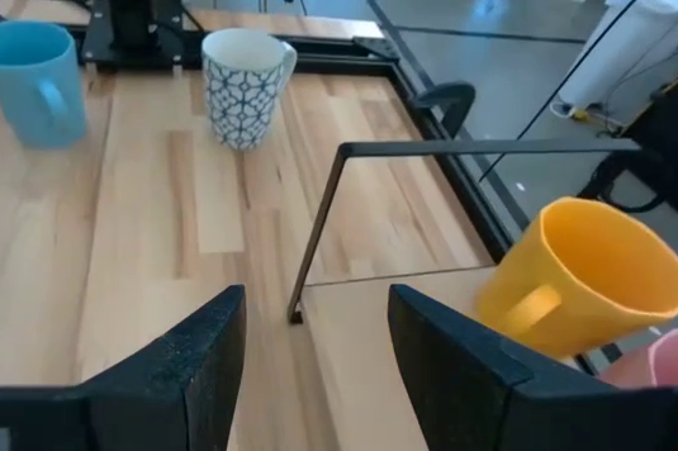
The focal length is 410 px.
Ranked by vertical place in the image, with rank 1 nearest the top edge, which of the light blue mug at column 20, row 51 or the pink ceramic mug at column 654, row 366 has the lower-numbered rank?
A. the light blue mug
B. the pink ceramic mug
A
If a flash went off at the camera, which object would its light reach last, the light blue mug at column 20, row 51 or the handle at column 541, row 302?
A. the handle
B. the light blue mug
B
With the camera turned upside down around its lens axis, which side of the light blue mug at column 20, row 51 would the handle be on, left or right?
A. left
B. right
A
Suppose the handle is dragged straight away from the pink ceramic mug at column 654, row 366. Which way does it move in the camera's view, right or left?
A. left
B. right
A
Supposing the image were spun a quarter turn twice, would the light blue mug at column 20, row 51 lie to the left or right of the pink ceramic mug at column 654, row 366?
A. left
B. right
B
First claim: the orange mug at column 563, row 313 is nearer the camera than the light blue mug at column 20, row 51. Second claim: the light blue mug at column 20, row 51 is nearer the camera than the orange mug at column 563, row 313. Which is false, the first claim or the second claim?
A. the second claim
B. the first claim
A
